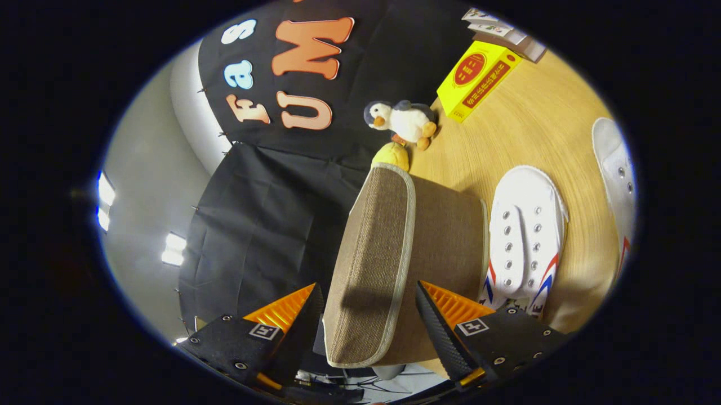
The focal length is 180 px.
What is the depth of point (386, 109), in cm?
44.0
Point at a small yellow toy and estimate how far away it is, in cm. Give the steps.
Pixel: (391, 154)
Edge pixels: (376, 152), (408, 158)
Apparent size = √((408 - 376)² + (158 - 152)²) = 33 px
True size ≈ 10.6 cm
Distance from the camera = focal length · true size / apparent size = 180 · 10.6 / 33 = 57.8 cm
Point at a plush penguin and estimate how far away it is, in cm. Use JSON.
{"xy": [402, 121], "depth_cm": 44.5}
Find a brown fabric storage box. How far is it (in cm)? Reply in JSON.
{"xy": [445, 237], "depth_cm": 17.9}
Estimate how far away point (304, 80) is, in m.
0.561
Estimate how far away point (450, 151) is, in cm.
36.1
